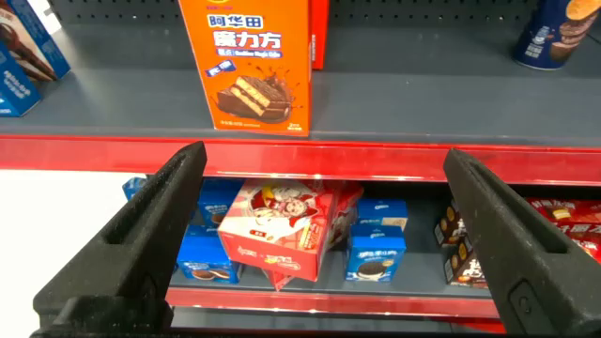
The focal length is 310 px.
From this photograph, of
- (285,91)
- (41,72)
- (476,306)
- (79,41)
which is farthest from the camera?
(476,306)

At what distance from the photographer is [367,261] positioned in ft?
1.920

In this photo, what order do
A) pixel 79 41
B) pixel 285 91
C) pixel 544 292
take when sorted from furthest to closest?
pixel 79 41 > pixel 285 91 > pixel 544 292

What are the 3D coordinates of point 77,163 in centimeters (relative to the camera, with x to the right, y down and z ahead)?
(-23.5, -1.7, 34.0)

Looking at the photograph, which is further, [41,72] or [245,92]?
[41,72]

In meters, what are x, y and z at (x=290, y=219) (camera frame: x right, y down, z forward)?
(-0.010, 0.059, 0.468)

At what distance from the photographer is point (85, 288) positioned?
0.070 m

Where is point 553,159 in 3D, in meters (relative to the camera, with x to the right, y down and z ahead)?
(0.257, -0.021, 0.316)

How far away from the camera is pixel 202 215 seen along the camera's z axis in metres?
0.669

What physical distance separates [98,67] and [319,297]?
0.537 metres

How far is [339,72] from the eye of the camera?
401 millimetres

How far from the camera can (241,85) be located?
281mm

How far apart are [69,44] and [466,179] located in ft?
1.845

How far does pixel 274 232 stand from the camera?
0.454 m

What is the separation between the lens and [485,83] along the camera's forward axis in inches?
15.36

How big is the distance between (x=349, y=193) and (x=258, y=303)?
29.4cm

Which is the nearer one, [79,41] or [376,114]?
[376,114]

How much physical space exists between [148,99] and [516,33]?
0.549 metres

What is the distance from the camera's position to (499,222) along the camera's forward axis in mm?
93

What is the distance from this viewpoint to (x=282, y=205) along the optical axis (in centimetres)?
48.4

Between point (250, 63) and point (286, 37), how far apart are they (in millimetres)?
40

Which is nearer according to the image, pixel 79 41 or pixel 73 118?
pixel 73 118

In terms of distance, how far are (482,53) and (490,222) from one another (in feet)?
1.461
